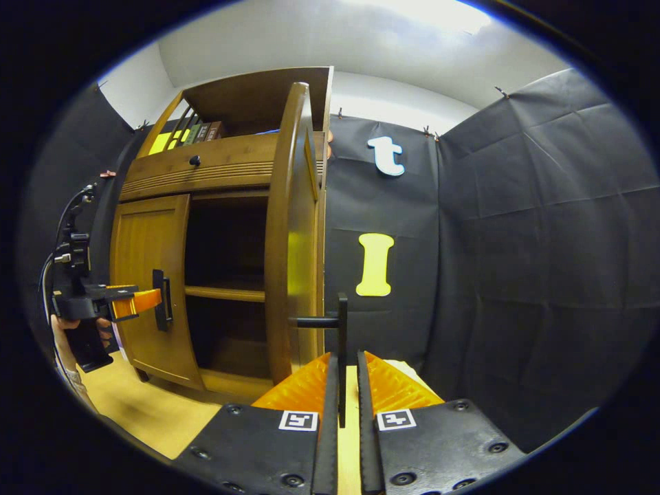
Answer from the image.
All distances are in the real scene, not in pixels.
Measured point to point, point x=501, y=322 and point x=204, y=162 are 110 cm apart.
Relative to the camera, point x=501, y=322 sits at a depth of 60 cm.
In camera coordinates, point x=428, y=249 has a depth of 105 cm.
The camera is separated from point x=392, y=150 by 109 cm.
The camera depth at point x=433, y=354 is 96 cm.
